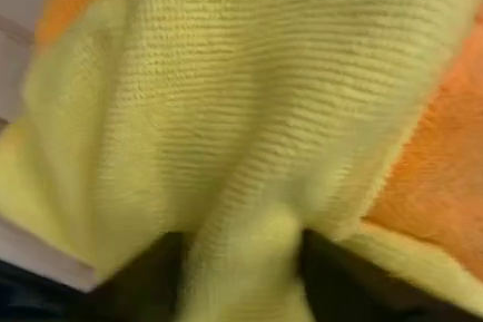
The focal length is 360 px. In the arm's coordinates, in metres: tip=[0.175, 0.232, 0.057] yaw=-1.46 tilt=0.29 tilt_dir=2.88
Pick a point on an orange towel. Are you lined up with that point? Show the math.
Orange towel: pixel (454, 195)
Spot straight below the gripper: (246, 246)
Offset right in the picture ≈ 0.060 m
Offset up in the picture ≈ 0.014 m
Picture right, in the arm's axes = (cos(yaw), sin(yaw)) = (cos(-1.46), sin(-1.46)) = (0.111, -0.994)
Picture up, in the arm's axes = (-sin(yaw), cos(yaw)) = (0.994, 0.111)
Move = offset right × picture right + offset up × picture up = 0.060 × (0.111, -0.994) + 0.014 × (0.994, 0.111) = (0.021, -0.058) m
Target = tip + move = (0.175, 0.232) + (0.021, -0.058) = (0.196, 0.174) m
Distance to move = √(0.021² + (-0.058)²) = 0.062 m
Lined up (within 0.02 m)? 0.062 ≥ 0.02, so no
